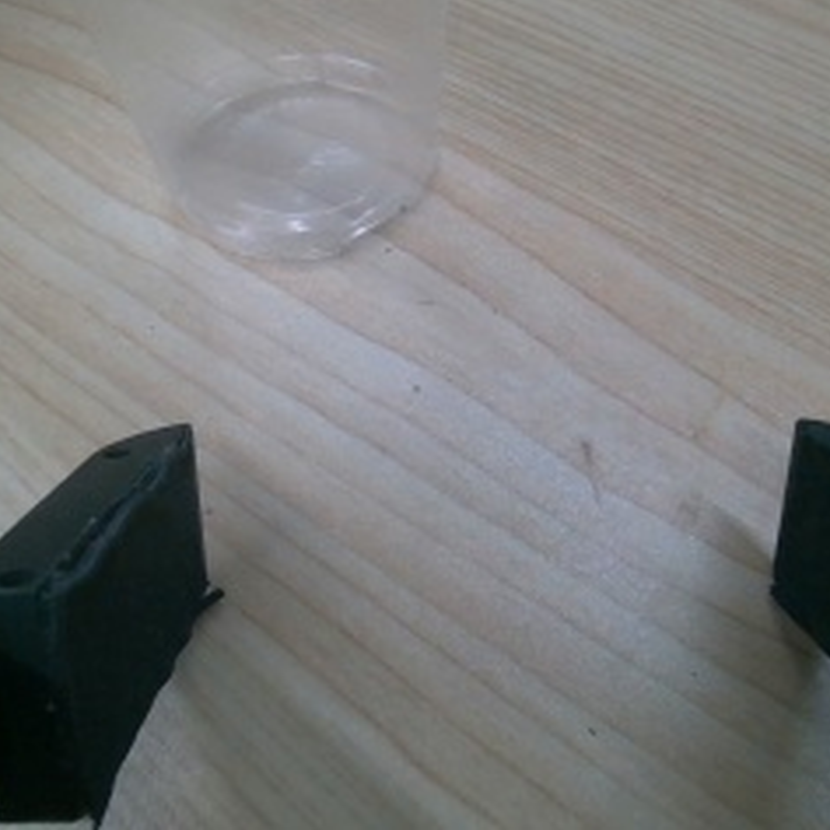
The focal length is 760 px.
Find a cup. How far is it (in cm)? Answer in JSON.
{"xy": [278, 82], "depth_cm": 11.5}
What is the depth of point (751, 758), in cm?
9.2
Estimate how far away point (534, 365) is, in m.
0.12
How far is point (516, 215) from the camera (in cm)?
13.6
